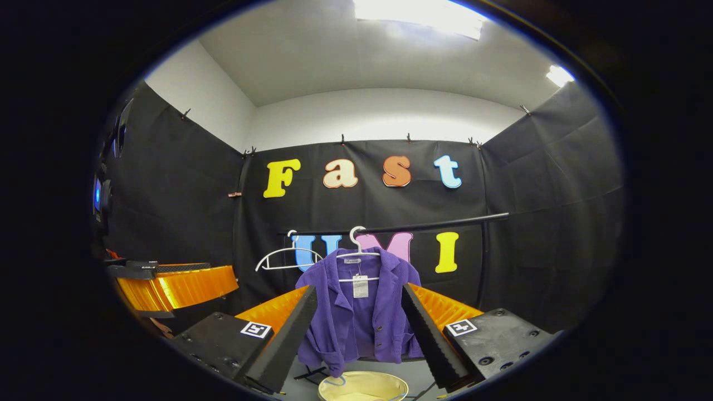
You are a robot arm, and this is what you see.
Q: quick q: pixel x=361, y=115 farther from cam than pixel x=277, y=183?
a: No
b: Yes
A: b
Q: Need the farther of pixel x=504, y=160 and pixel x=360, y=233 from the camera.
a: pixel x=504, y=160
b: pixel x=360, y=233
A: a
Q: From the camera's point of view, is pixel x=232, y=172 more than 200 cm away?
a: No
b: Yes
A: a
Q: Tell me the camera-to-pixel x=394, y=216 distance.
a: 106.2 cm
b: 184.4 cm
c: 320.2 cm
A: a
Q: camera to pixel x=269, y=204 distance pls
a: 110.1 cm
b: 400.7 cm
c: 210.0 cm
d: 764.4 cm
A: a
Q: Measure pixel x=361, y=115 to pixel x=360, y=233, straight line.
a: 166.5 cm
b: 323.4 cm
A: a
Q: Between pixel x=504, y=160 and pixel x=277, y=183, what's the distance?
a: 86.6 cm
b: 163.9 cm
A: b
